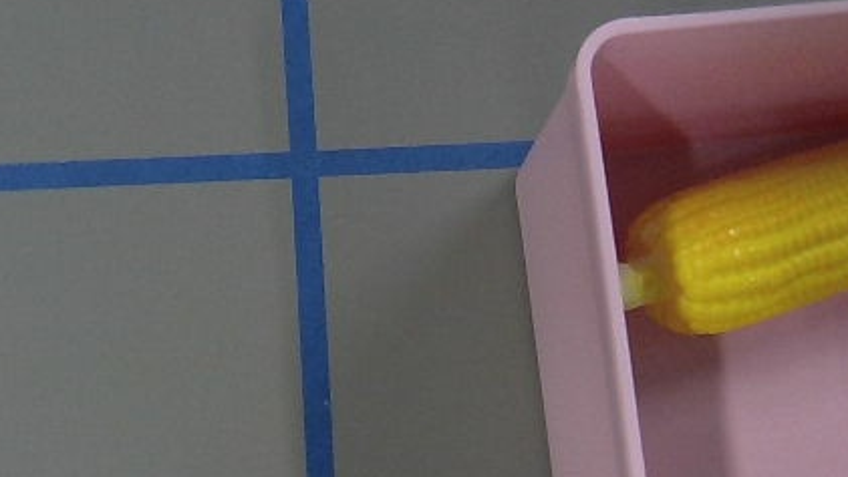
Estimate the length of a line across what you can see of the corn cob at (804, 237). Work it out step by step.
Actual span ≈ 4.9 cm
Edge pixels: (779, 160), (825, 297)
Apparent span = √((825 − 779)² + (297 − 160)²) = 145 px
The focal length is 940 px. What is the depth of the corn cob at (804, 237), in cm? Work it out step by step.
Depth = focal length × actual span ÷ apparent span = 940 × 4.9 ÷ 145 = 31.8 cm
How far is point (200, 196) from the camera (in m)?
0.346
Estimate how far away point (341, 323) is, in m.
0.344
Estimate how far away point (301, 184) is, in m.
0.348
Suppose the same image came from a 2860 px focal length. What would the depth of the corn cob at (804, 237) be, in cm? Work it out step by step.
Depth = focal length × actual span ÷ apparent span = 2860 × 4.9 ÷ 145 = 96.6 cm
